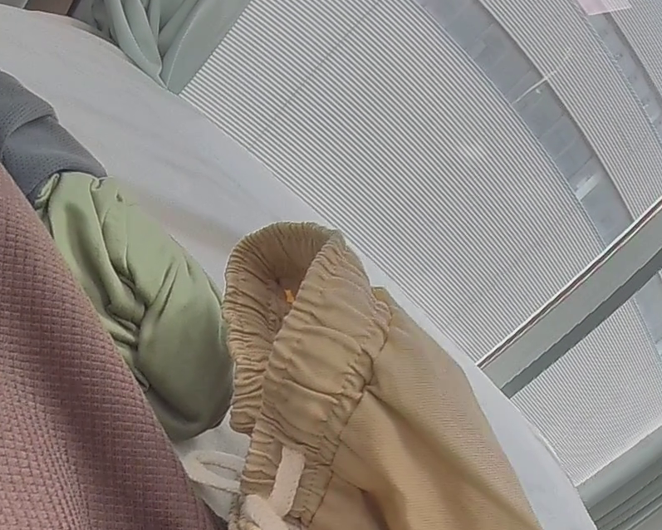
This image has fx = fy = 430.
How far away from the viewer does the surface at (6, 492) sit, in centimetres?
6.5 cm
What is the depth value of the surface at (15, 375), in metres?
0.091 m
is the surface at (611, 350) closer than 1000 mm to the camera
Nope
